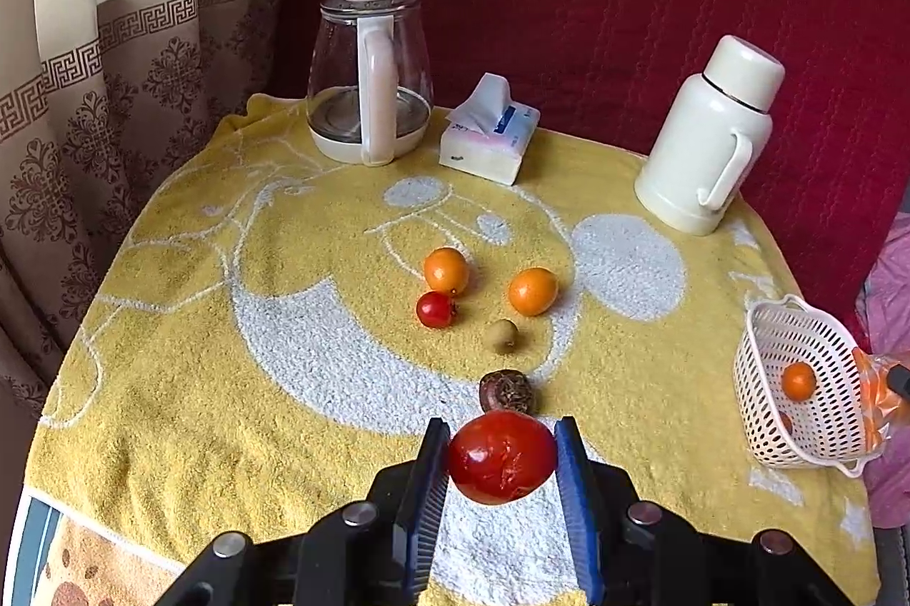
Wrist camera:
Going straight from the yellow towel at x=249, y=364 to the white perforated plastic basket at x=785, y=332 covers 19 in.
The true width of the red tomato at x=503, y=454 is 1 in.
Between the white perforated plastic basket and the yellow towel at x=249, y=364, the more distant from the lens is the white perforated plastic basket.
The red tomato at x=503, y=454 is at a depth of 4 in.
